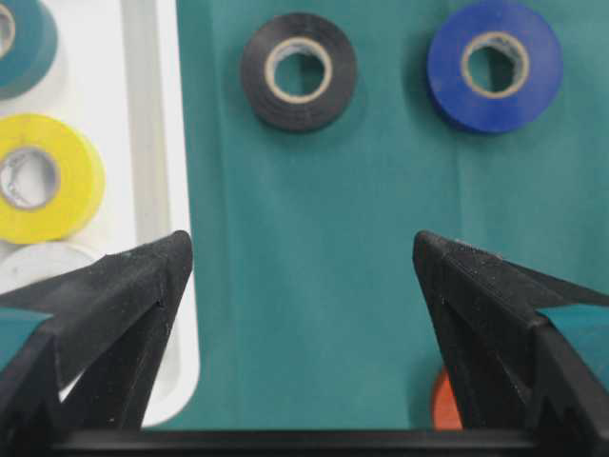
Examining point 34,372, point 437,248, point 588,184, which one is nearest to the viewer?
point 34,372

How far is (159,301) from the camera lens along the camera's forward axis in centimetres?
14.2

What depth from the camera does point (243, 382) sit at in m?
0.36

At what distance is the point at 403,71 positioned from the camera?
362 mm

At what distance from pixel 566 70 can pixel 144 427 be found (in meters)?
0.32

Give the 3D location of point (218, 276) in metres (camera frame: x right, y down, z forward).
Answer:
(-0.047, 0.031, 0.364)

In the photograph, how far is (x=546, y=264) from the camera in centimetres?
35.7

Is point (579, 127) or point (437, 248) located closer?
point (437, 248)

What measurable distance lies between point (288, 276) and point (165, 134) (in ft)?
0.36

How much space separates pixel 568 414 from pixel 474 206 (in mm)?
281

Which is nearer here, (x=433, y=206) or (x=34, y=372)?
(x=34, y=372)

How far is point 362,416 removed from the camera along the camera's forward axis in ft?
1.18

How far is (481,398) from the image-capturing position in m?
0.13

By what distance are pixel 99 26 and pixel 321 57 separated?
5.44 inches

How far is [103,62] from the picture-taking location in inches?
14.48

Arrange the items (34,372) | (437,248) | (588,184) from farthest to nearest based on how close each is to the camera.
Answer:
(588,184) → (437,248) → (34,372)

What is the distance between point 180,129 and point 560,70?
0.705 ft

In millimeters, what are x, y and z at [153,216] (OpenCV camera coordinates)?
(-86, -5, 365)

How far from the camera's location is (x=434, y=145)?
0.36 metres

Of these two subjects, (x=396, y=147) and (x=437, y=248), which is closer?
(x=437, y=248)

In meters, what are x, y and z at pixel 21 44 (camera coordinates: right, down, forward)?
(-0.159, -0.104, 0.348)

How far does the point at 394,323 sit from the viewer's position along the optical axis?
36.0cm

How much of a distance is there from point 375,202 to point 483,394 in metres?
0.24
